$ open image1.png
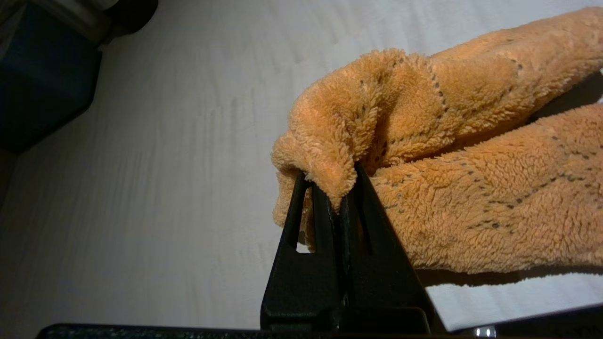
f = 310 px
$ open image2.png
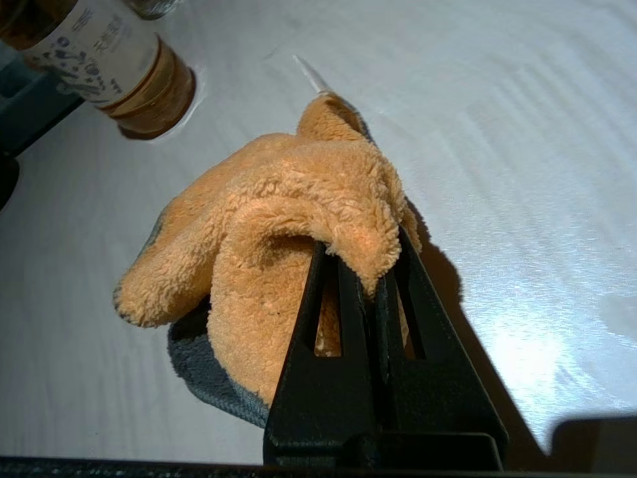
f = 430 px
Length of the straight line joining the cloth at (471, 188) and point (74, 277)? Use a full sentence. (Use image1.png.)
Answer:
The distance of the cloth at (471, 188) from point (74, 277) is about 34.7 centimetres.
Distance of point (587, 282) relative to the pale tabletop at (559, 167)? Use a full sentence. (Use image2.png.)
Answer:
The real-world distance between the pale tabletop at (559, 167) and point (587, 282) is approximately 5.2 centimetres.
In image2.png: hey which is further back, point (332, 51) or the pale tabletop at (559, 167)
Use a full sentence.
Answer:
From the camera's viewpoint, the farther of point (332, 51) and the pale tabletop at (559, 167) is point (332, 51).
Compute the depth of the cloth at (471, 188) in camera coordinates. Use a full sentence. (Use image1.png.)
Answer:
The cloth at (471, 188) lies at roughly 11.5 centimetres from the camera.
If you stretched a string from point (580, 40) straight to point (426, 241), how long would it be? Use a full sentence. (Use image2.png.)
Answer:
The distance separating point (580, 40) and point (426, 241) is roughly 11.8 centimetres.
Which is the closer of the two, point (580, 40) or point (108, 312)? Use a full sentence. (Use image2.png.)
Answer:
Of point (580, 40) and point (108, 312), nearest the camera position is point (580, 40).
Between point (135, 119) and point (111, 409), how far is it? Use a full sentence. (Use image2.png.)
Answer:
The segment joining point (111, 409) and point (135, 119) has a length of 18.5 centimetres.
